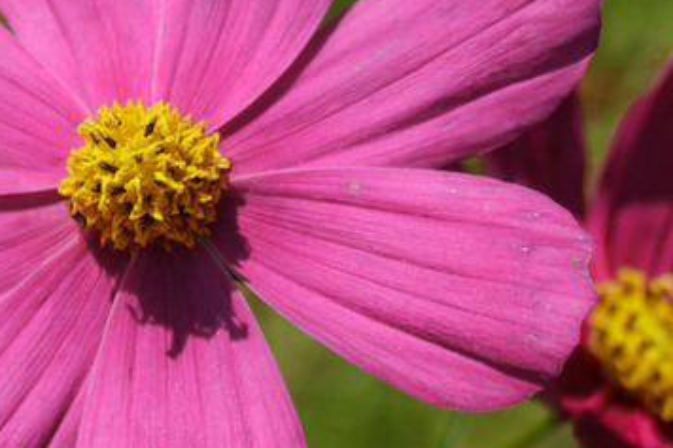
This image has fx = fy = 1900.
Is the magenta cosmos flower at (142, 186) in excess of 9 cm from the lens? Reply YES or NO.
YES
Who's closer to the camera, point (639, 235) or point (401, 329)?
point (401, 329)
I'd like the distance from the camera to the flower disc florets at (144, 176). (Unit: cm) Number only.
15.4
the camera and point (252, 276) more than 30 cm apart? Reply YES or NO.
NO
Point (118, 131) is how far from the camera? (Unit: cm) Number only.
15.7
